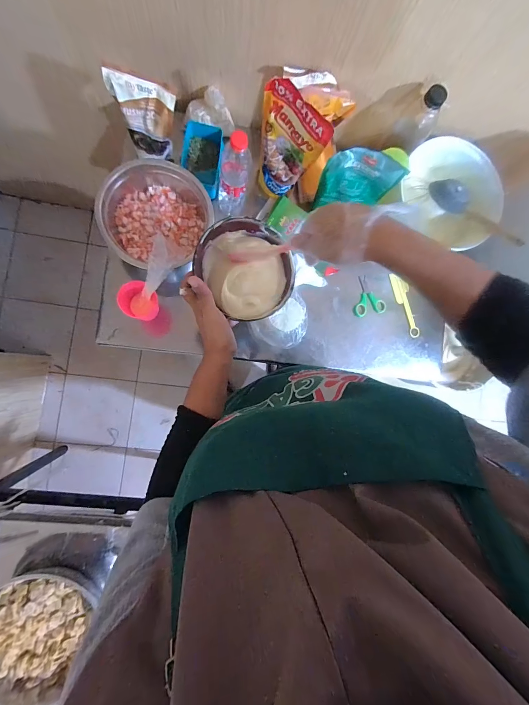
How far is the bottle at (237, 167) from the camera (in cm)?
63.7
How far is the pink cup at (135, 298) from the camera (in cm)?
63.7
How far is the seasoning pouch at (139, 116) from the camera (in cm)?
62.1
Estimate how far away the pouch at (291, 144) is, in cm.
64.5
